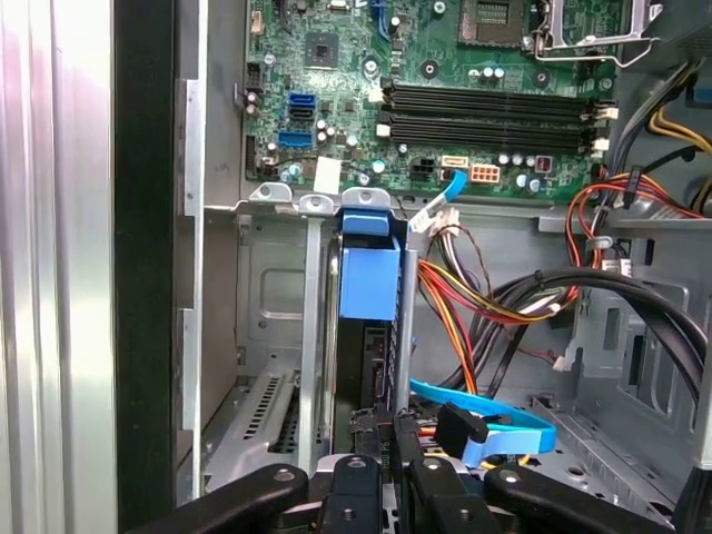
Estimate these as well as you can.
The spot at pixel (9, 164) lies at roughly 310 millimeters from the camera.
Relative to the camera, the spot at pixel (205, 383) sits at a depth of 230 millimeters.
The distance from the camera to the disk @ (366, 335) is 170 millimeters.
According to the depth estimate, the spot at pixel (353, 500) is 95 millimeters from the camera.
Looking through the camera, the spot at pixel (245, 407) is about 252 millimeters away.
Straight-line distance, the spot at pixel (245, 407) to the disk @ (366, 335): 118 millimeters.
